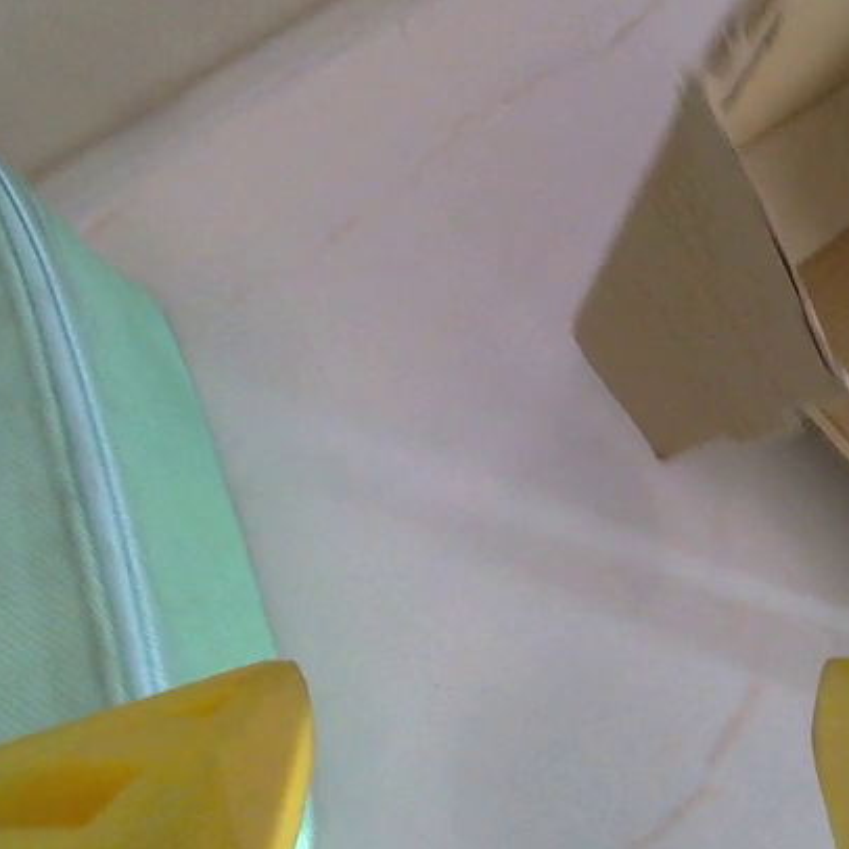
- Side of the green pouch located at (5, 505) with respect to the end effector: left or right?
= left
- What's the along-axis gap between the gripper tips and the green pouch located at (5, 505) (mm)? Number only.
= 77
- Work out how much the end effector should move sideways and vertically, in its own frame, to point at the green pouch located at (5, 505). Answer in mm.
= 118 left / 24 down
